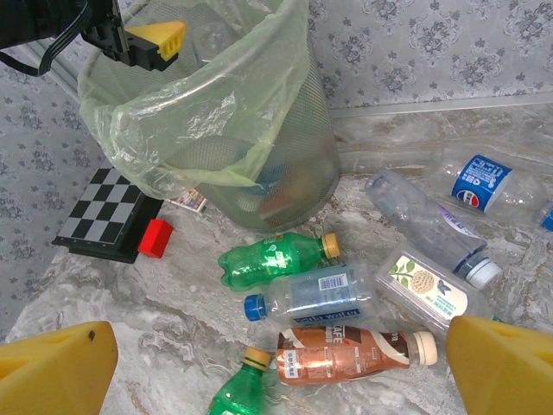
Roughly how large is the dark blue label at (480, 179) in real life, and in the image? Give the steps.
True span ≈ 5.6 cm
Endpoints: (467, 203), (492, 160)
Apparent span = √((492 − 467)² + (203 − 160)²) = 50 px
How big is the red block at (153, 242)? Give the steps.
True span ≈ 6.3 cm
Endpoints: (148, 255), (163, 220)
Apparent span = √((163 − 148)² + (255 − 220)²) = 38 px
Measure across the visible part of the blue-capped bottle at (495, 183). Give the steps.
True span ≈ 5.7 cm
Endpoints: (483, 211), (505, 165)
Apparent span = √((505 − 483)² + (211 − 165)²) = 51 px
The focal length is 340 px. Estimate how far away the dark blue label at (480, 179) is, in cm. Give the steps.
Depth = focal length × true span / apparent span = 340 × 5.6 / 50 = 38.1 cm
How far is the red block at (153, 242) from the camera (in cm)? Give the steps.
Depth = focal length × true span / apparent span = 340 × 6.3 / 38 = 56.4 cm
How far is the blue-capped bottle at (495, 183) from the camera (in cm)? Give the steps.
Depth = focal length × true span / apparent span = 340 × 5.7 / 51 = 38.0 cm
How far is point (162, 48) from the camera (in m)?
0.33
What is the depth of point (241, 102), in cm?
28.4
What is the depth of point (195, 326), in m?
0.48
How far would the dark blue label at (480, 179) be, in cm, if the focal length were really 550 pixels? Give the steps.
Depth = focal length × true span / apparent span = 550 × 5.6 / 50 = 61.6 cm
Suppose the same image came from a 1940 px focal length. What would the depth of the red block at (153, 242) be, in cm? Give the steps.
Depth = focal length × true span / apparent span = 1940 × 6.3 / 38 = 321.6 cm
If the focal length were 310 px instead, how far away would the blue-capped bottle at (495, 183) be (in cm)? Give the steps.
Depth = focal length × true span / apparent span = 310 × 5.7 / 51 = 34.6 cm
